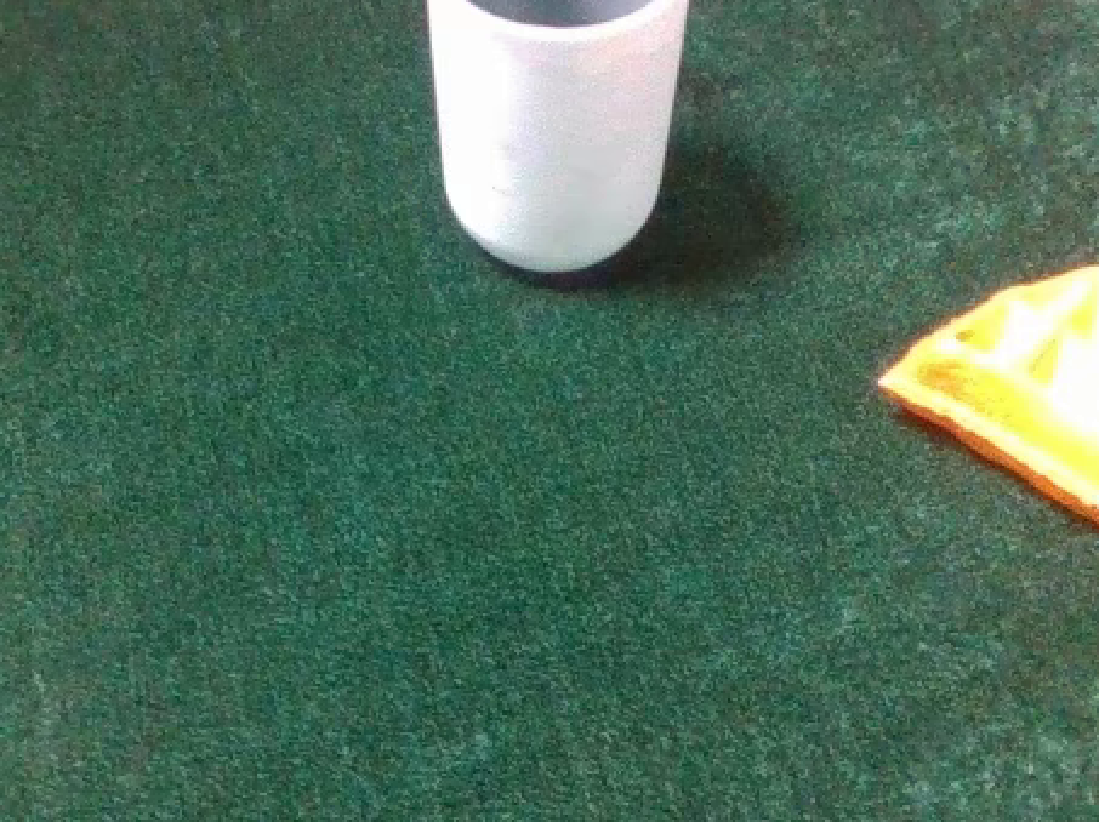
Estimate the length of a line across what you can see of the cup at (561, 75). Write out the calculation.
True span: about 6.8 cm
Opposite edges: (433, 75), (678, 75)
Span in the image = 678 - 433 = 245 px
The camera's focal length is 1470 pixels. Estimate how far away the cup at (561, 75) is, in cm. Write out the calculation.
Depth = focal length * true span / span in the image = 1470 * 6.8 / 245 = 40.8 cm
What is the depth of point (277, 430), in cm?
43.4
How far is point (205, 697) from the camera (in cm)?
39.0
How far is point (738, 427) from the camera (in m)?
0.43
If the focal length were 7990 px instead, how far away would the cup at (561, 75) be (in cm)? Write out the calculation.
Depth = focal length * true span / span in the image = 7990 * 6.8 / 245 = 221.8 cm
